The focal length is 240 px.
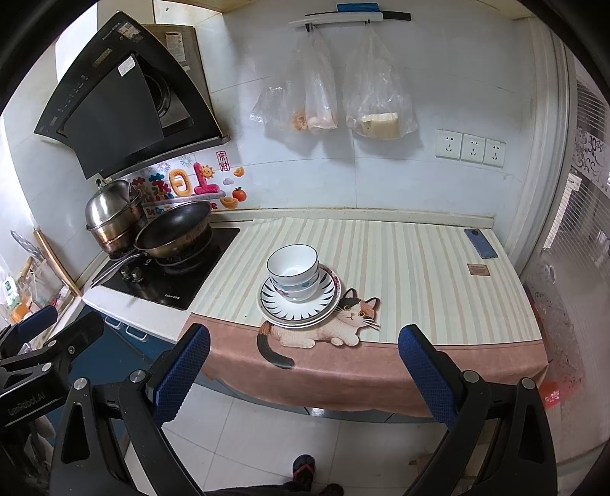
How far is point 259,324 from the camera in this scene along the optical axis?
0.55 metres

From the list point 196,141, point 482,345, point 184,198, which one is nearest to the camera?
point 482,345

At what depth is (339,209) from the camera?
2.719ft

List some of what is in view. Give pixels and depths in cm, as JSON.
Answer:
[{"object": "striped cloth", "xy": [412, 267], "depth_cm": 62.4}]

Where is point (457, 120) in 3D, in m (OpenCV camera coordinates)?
(0.463, -0.416, 0.503)

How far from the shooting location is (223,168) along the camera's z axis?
0.81m

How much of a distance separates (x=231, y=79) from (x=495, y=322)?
1035 millimetres

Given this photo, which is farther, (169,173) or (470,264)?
(169,173)

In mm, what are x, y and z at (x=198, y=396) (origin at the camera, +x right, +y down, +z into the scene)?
(-621, 812, 1119)

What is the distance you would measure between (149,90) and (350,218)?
794 mm

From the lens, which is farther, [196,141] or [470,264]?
[196,141]

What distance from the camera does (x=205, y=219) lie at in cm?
69.6

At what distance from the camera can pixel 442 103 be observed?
1.592 feet

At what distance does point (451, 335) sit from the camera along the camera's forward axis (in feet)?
1.46

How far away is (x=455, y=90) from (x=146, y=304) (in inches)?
46.32

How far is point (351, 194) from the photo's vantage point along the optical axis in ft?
2.58

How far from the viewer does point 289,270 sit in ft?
1.87

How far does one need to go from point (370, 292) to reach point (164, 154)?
844mm
